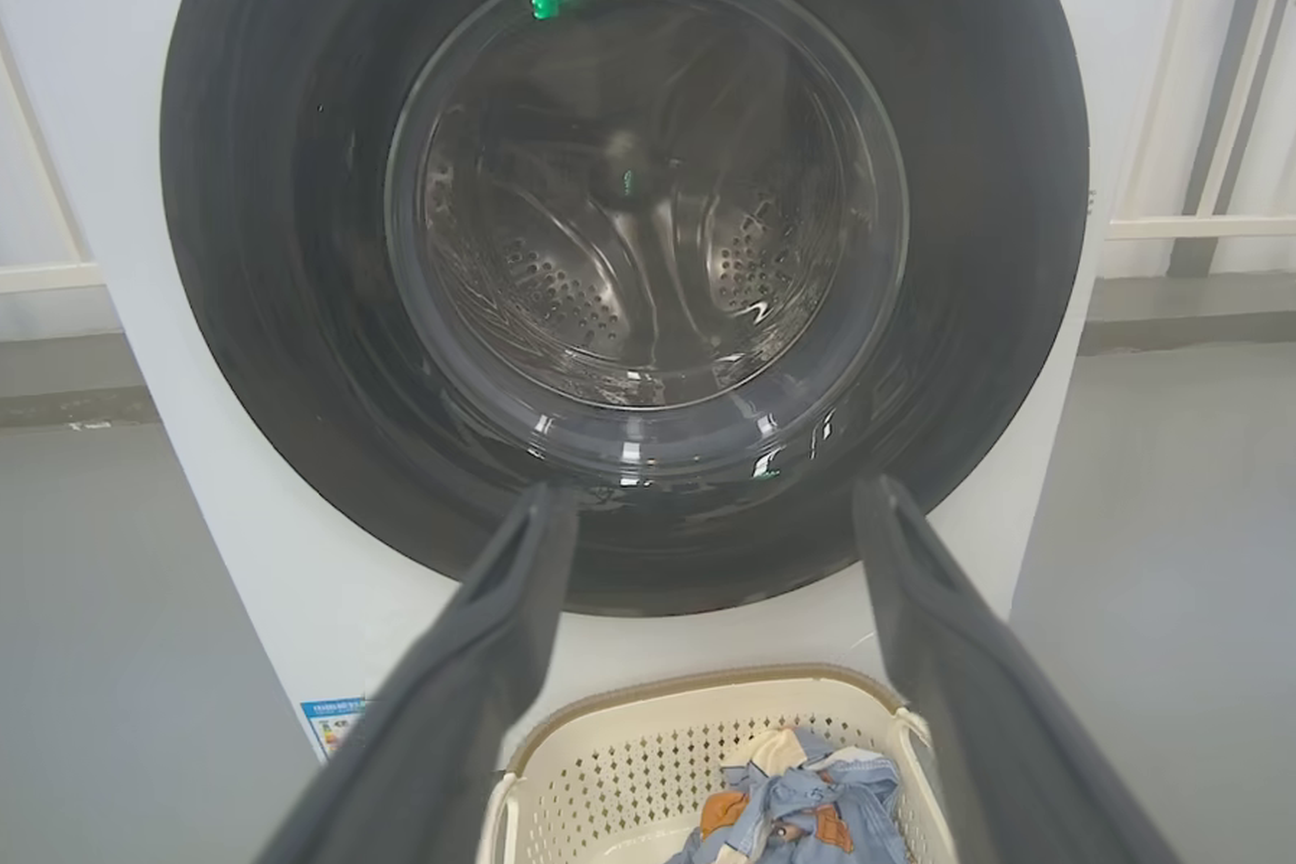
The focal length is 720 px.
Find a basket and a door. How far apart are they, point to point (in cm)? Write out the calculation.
Basket: pixel (621, 763), depth: about 53.5 cm
Door: pixel (272, 232), depth: about 34.2 cm
Difference in the image plane: about 39.0 cm
Depth difference = 53.5 - 34.2 = 19.3 cm
Straight-line distance = sqrt(difference in the image plane^2 + depth difference^2) = sqrt(39.0^2 + 19.3^2) = 43.5 cm
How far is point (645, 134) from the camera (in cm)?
42.1
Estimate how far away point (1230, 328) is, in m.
1.372
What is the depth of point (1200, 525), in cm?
89.9
